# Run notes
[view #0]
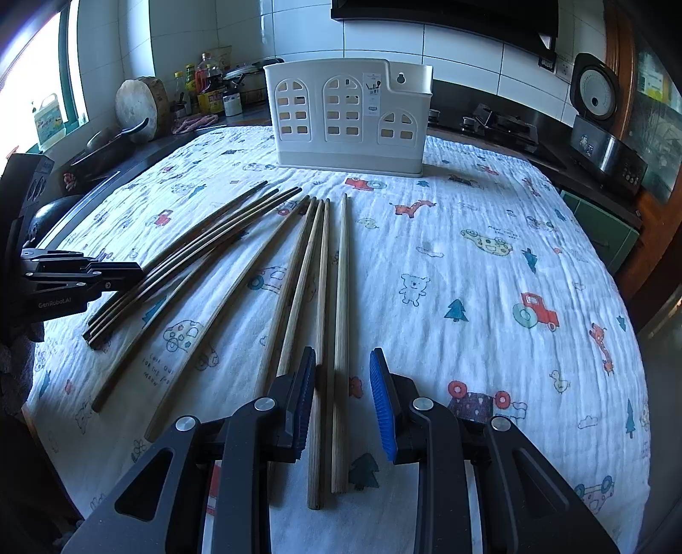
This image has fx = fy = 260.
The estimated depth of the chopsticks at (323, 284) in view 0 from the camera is 169 millimetres.
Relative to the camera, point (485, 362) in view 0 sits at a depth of 132 millimetres.
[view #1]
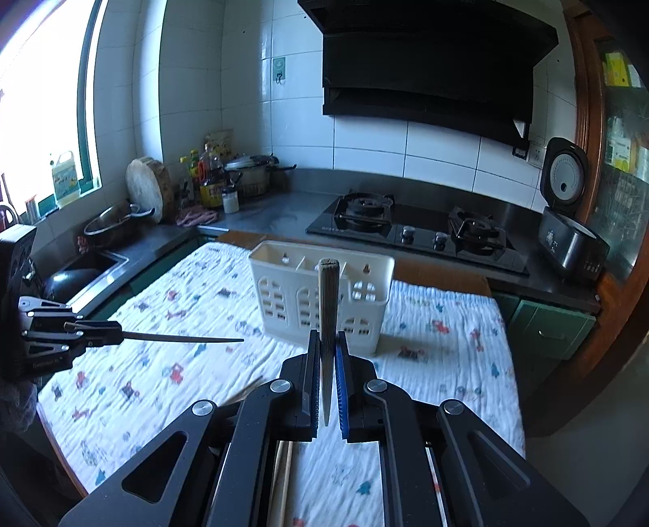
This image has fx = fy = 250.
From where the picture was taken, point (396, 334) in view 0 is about 148 millimetres away.
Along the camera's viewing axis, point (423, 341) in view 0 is 145 millimetres out.
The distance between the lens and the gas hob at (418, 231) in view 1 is 810 millimetres.
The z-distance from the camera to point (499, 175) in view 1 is 840 millimetres.
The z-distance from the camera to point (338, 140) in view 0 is 273 millimetres.
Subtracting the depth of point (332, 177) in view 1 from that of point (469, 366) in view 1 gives -773 millimetres.
